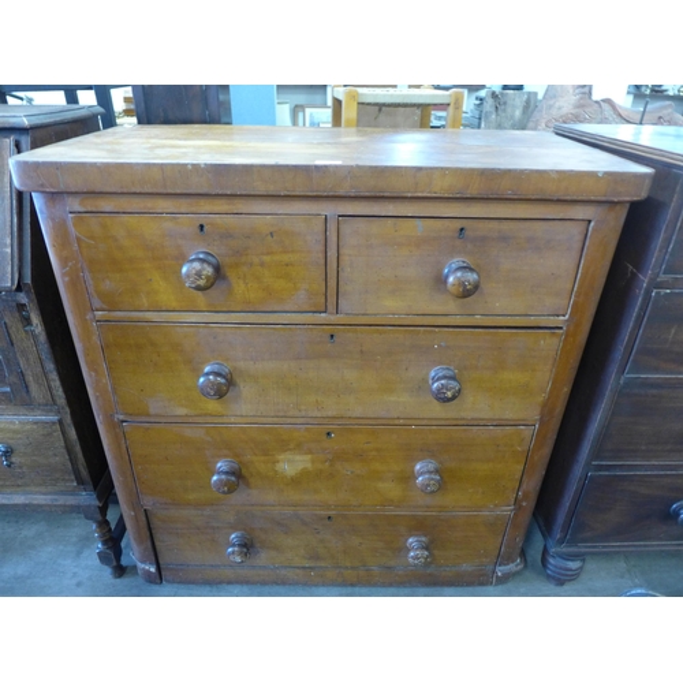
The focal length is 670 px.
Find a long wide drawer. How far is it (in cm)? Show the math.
Pixel: (329, 372)
Opposite edges: (108, 364), (547, 376)
Apparent size = sqrt((547 - 108)^2 + (376 - 364)^2) = 439 px
Actual size ≈ 87.4 cm
Depth = focal length * actual size / apparent size = 670 * 87.4 / 439 = 133.4 cm
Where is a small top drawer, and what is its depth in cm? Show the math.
Pixel: (202, 261)
Opposite edges: (82, 256), (323, 267)
Apparent size = sqrt((323 - 82)^2 + (267 - 256)^2) = 241 px
Actual size ≈ 44.1 cm
Depth = focal length * actual size / apparent size = 670 * 44.1 / 241 = 122.6 cm
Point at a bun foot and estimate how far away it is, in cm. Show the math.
Pixel: (560, 567)
Opposite edges: (541, 562), (579, 573)
Apparent size = sqrt((579 - 541)^2 + (573 - 562)^2) = 40 px
Actual size ≈ 10.0 cm
Depth = focal length * actual size / apparent size = 670 * 10.0 / 40 = 167.5 cm
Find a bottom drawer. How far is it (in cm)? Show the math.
Pixel: (328, 537)
Opposite edges: (153, 534), (500, 540)
Apparent size = sqrt((500 - 153)^2 + (540 - 534)^2) = 347 px
Actual size ≈ 81.1 cm
Depth = focal length * actual size / apparent size = 670 * 81.1 / 347 = 156.6 cm
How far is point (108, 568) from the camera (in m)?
1.748
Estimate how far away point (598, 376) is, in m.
1.440
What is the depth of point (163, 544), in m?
1.576
